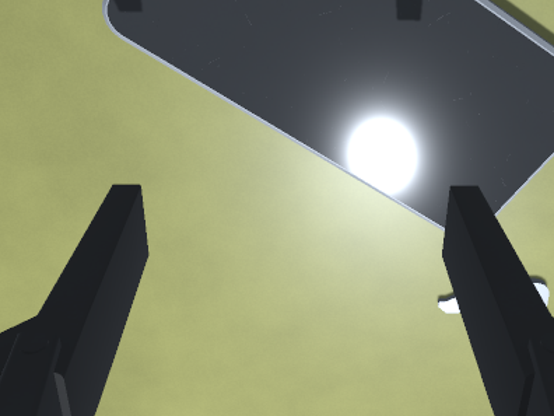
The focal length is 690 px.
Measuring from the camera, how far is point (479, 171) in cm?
23.7

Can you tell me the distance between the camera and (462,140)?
0.231 metres

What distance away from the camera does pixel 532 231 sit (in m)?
0.259

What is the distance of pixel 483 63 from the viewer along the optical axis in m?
0.216

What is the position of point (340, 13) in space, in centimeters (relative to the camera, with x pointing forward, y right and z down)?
(21.0, 2.0, -6.0)

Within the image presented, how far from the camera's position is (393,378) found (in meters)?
0.302

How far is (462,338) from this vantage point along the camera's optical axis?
0.946 ft

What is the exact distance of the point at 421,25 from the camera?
21.1 centimetres

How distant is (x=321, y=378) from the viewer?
0.999 ft

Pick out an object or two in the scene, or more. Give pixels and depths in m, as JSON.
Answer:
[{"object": "phone", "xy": [340, 31], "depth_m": 0.213}]
